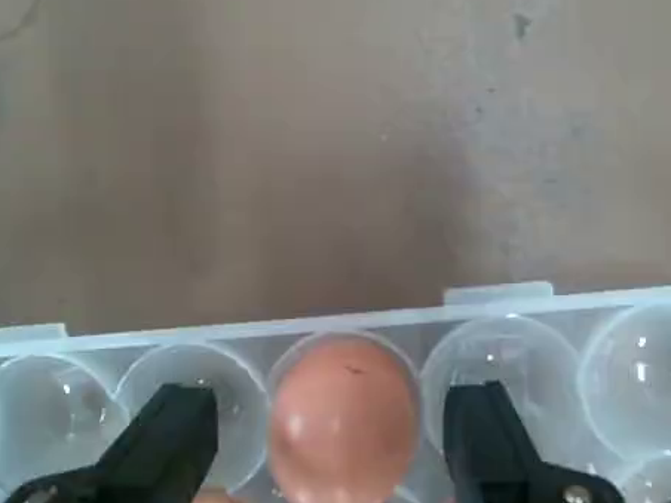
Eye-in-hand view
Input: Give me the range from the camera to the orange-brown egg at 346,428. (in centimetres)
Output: 15
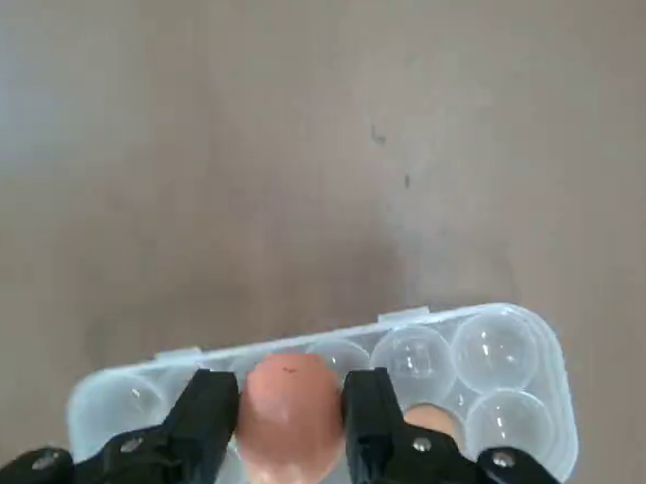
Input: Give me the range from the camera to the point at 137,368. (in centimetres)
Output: 27
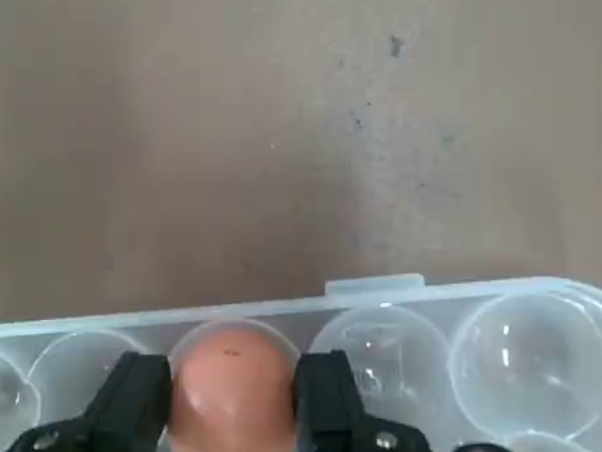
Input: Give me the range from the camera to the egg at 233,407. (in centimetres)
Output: 13
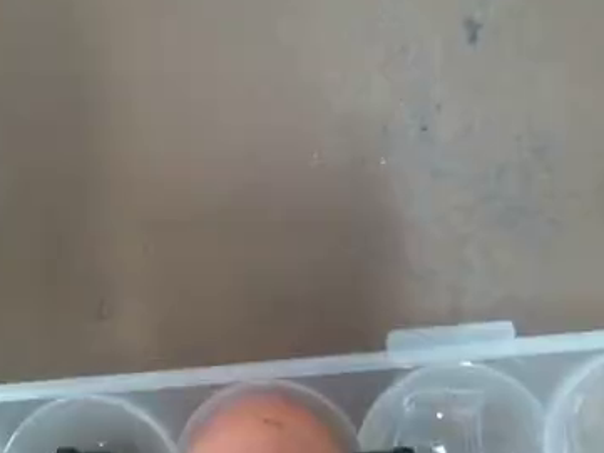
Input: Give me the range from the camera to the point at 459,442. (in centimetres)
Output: 17
